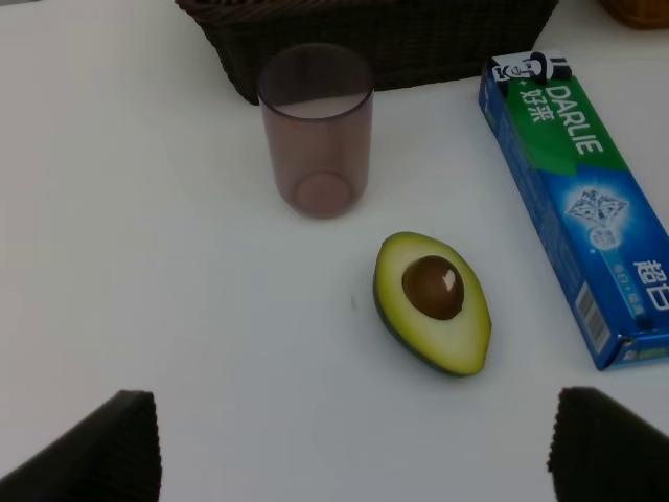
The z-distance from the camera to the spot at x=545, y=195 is 39cm.
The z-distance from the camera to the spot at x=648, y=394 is 36cm.
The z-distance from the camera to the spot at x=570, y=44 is 53cm.
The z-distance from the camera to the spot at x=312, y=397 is 36cm.
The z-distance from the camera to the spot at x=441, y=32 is 46cm.
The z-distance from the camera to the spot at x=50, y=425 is 35cm.
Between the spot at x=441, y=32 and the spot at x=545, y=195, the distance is 15cm.
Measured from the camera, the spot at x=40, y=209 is 43cm away.
